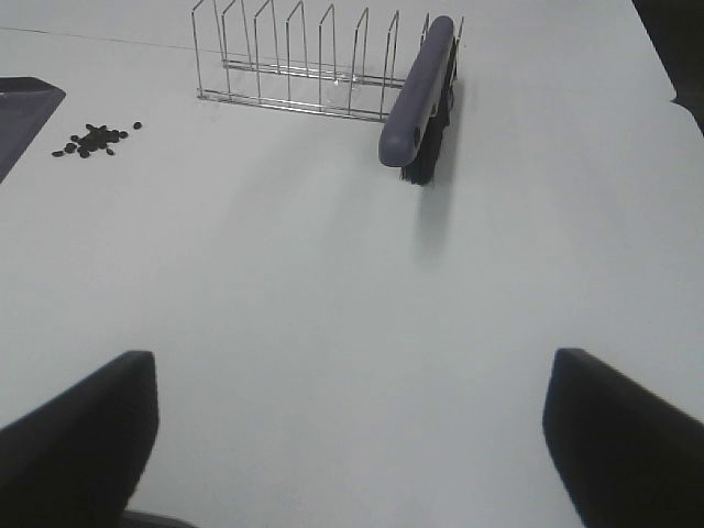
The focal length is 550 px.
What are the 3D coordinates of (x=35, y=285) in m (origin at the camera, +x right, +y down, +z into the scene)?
(-0.259, 0.033, 0.455)

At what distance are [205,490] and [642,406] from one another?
0.318m

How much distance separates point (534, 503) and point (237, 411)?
20.2 centimetres

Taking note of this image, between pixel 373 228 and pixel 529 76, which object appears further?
pixel 529 76

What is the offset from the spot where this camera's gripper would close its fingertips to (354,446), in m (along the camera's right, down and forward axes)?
(0.001, 0.103, 0.249)

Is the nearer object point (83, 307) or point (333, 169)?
point (83, 307)

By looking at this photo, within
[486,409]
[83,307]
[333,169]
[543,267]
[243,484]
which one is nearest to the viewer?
[243,484]

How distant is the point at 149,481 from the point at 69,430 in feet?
0.993

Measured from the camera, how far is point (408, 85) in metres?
0.472

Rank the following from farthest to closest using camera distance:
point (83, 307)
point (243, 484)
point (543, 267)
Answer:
point (543, 267) > point (83, 307) > point (243, 484)

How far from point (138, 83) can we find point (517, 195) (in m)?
0.473

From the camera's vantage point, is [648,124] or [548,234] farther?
[648,124]

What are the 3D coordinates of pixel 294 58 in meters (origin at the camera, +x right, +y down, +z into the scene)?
(-0.078, -0.250, 0.741)

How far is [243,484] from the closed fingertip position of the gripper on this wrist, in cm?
26.8

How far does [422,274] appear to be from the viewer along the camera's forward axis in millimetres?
478

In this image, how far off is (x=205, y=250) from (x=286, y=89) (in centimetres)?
28.4

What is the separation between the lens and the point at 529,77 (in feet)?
2.380

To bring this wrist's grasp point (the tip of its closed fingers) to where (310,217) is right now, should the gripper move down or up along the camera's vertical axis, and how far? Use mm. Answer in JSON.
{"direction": "up", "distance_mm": 58}

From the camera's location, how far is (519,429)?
1.252 ft

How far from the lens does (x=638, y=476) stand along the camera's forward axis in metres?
0.089

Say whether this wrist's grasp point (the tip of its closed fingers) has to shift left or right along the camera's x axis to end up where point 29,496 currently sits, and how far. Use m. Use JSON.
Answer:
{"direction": "left", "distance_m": 0.043}

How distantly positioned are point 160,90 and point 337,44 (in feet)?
0.831

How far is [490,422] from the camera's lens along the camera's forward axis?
0.384 meters

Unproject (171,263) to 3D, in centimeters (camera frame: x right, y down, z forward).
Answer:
(-15.7, 1.6, 47.7)

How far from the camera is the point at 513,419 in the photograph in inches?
15.22

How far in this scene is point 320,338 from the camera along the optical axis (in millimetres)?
428

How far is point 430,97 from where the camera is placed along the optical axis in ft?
1.550
